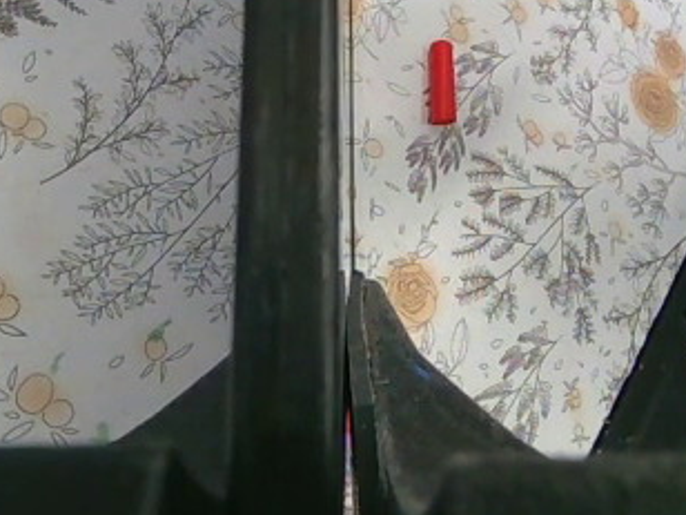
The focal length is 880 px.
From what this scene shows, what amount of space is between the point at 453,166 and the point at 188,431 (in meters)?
0.329

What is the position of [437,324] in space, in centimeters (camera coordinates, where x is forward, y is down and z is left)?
(37.4, 2.8, -4.0)

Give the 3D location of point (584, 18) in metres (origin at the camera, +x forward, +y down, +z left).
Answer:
(0.480, -0.134, -0.136)

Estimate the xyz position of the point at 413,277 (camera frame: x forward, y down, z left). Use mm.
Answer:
(373, 8, -30)

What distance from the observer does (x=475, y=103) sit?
419 mm

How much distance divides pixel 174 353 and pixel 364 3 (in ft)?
0.611

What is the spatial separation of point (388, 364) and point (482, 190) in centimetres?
31.3

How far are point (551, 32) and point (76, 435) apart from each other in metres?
0.319

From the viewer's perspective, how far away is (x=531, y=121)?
43.6 cm

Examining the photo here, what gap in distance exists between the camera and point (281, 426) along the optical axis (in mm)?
62

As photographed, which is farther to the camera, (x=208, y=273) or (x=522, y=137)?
(x=522, y=137)

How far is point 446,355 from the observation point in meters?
0.373

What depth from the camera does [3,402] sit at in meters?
0.277

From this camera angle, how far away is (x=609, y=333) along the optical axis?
1.404ft

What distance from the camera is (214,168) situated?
1.099 feet

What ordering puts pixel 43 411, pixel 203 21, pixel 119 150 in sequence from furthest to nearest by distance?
pixel 203 21 > pixel 119 150 > pixel 43 411

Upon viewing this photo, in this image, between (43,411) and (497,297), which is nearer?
(43,411)

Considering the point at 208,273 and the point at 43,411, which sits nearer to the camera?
the point at 43,411

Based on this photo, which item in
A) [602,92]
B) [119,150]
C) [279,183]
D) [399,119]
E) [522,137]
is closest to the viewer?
[279,183]

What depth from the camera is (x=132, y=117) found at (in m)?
0.322

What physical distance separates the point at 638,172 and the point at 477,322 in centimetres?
15.1

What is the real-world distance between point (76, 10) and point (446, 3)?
18.7cm

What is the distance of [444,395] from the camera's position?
9.4 centimetres
